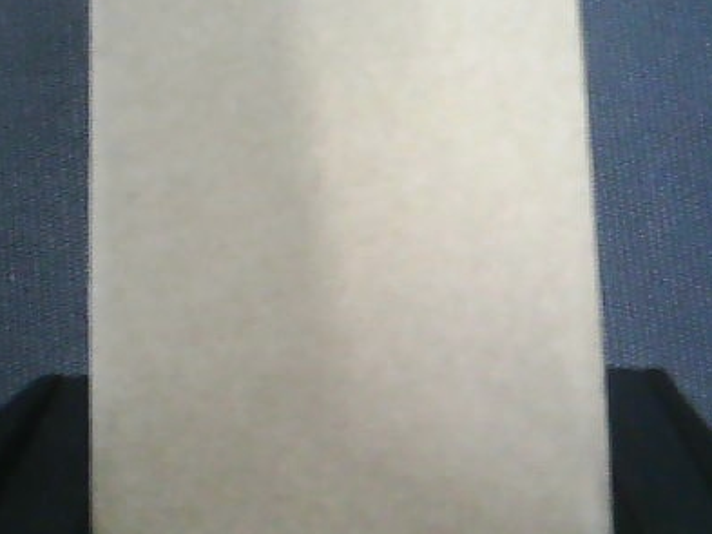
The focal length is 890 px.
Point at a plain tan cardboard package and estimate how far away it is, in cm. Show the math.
Position in the image: (348, 410)
Endpoints: (93, 215), (591, 215)
Span in the image = 591 − 93 = 498 px
Real span ≈ 4.7 cm
Depth = focal length × real span ÷ span in the image = 890 × 4.7 ÷ 498 = 8.4 cm
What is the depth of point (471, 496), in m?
0.08
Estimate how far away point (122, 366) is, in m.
0.08
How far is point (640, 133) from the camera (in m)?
0.27
